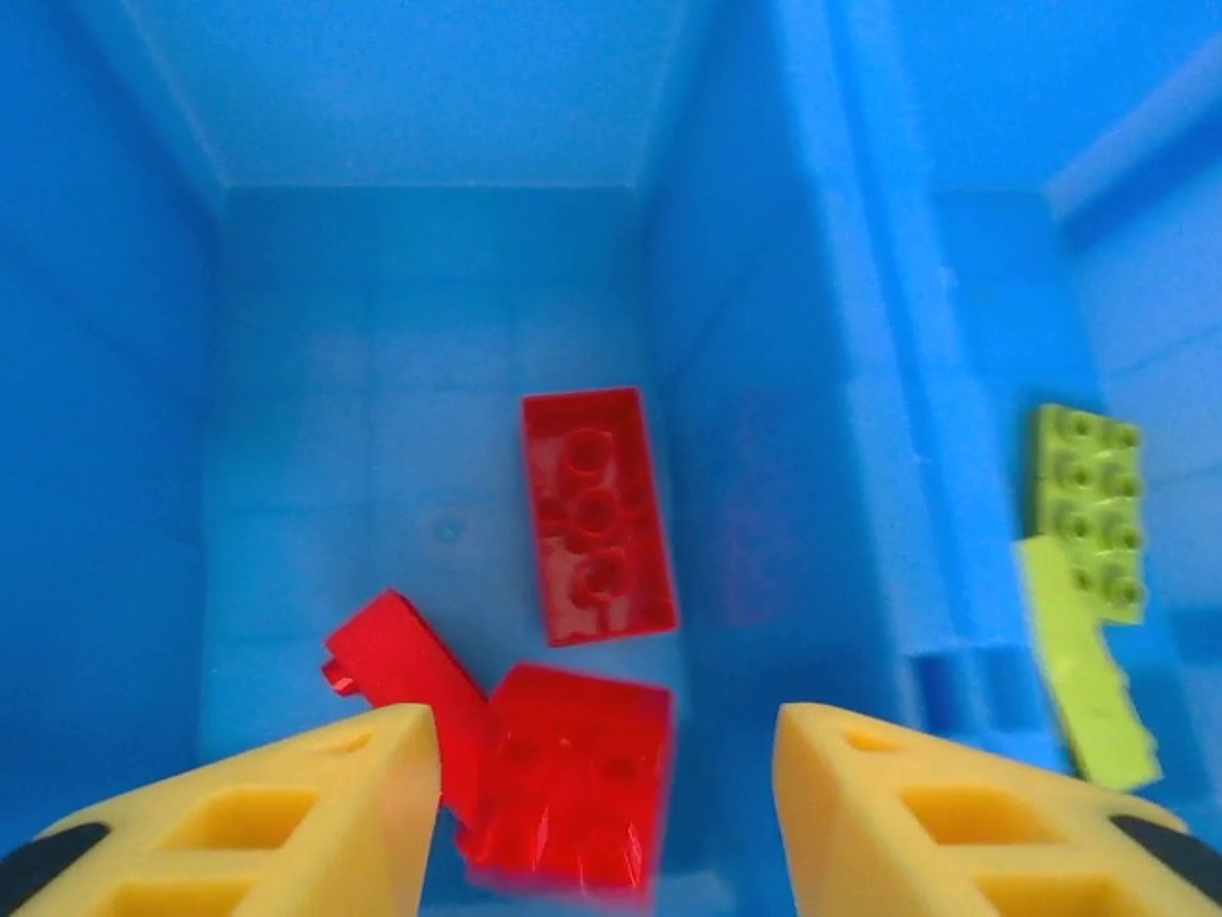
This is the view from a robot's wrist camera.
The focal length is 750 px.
How long is the red lego @ x=604, y=572 in actual size?
[A] 2.5 inches [B] 3.6 inches
-> A
How wide is the red lego @ x=604, y=572, so I know how far to open the claw?
[A] 0.3 inches [B] 2.4 inches [C] 1.2 inches [D] 0.6 inches
-> C
What depth would a depth sensor at the camera report for the red lego @ x=604, y=572?
[A] 2.4 inches [B] 13.6 inches [C] 4.2 inches [D] 7.6 inches
-> D
